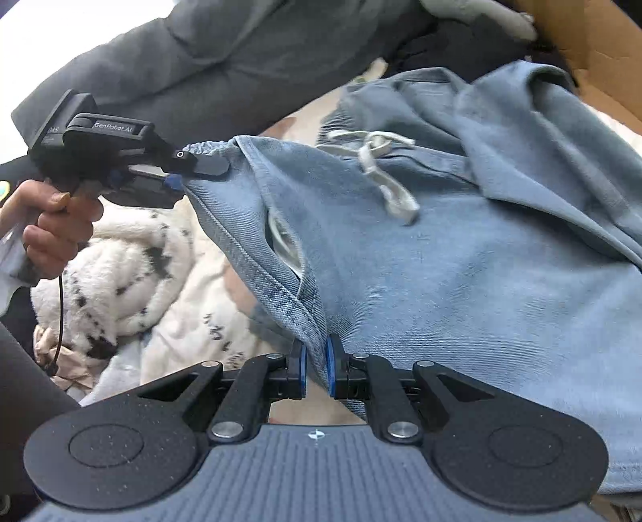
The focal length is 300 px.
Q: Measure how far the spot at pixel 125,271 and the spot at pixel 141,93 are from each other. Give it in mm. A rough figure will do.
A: 447
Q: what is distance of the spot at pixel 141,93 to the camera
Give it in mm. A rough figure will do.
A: 493
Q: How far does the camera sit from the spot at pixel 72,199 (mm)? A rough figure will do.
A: 188
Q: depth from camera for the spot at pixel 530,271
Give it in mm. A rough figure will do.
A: 207
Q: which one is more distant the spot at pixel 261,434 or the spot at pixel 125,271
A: spot at pixel 125,271
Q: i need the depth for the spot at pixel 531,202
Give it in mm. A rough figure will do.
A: 205
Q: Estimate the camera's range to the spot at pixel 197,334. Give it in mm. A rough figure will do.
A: 346
